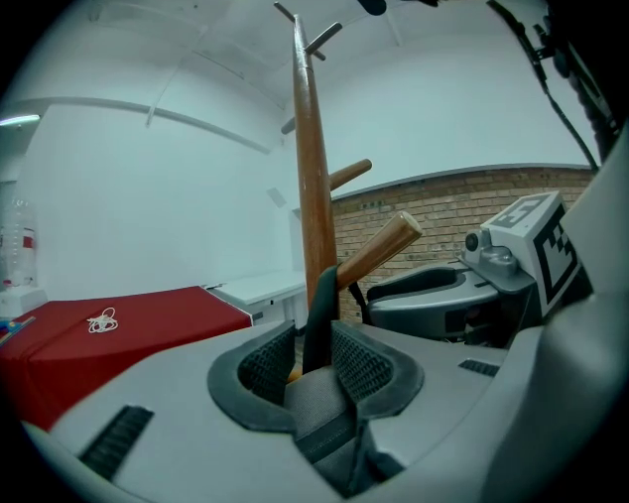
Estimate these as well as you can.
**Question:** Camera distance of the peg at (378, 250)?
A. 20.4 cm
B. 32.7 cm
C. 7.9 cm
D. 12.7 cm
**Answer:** C

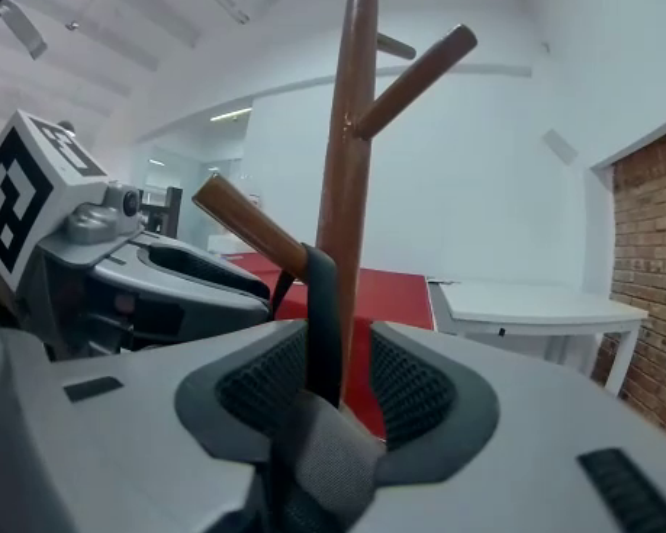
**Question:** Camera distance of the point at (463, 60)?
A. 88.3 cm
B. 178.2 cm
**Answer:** A

